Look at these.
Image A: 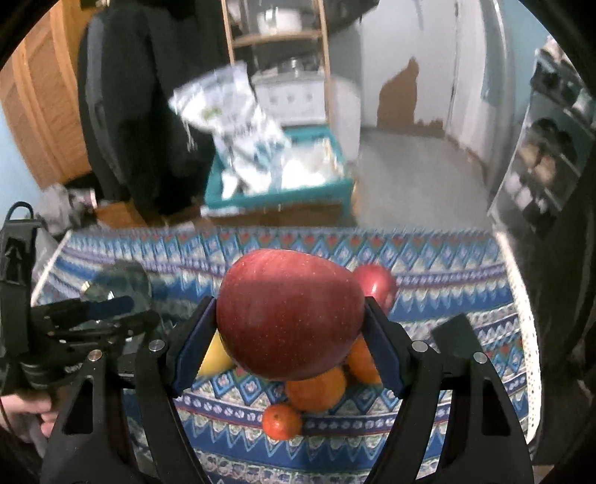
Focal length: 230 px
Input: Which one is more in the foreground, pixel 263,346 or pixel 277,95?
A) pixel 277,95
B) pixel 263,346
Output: B
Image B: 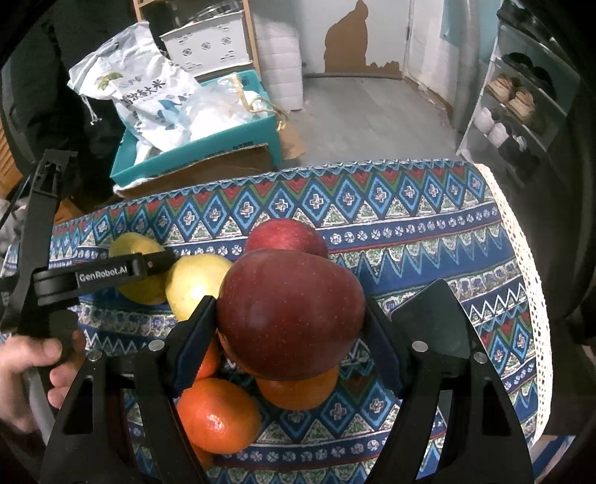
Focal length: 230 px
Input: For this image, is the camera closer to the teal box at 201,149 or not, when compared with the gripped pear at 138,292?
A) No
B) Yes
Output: A
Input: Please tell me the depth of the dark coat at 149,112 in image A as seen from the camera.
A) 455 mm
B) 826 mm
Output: A
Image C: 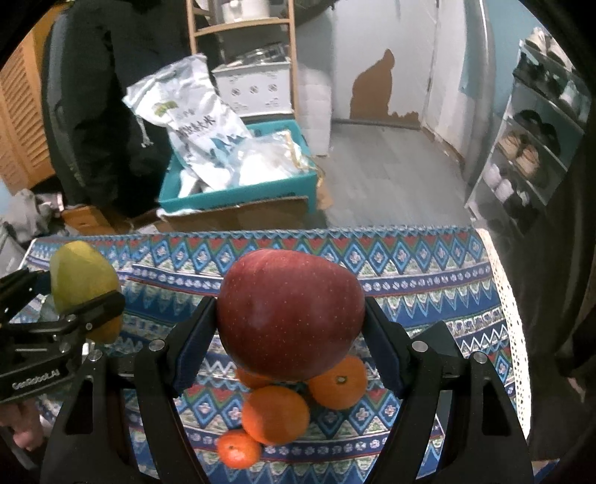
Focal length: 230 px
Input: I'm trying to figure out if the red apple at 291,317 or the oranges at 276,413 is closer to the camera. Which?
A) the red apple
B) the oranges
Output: A
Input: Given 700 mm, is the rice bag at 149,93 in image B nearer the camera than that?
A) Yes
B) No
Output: A
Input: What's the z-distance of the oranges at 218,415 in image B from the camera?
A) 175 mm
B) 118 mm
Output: B
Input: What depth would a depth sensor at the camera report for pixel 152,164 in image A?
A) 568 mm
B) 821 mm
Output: A
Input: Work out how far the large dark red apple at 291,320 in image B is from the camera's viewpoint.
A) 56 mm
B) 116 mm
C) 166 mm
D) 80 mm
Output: D
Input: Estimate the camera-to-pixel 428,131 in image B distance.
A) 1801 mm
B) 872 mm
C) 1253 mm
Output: B
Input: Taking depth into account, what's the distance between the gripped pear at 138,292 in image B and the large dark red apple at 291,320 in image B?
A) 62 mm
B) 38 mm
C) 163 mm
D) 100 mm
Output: C
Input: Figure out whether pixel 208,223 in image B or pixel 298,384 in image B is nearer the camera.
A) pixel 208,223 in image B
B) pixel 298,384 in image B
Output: B
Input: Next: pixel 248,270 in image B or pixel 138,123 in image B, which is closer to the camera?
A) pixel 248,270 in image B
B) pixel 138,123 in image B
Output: A
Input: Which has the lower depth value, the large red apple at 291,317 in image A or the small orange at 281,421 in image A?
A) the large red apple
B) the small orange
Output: A
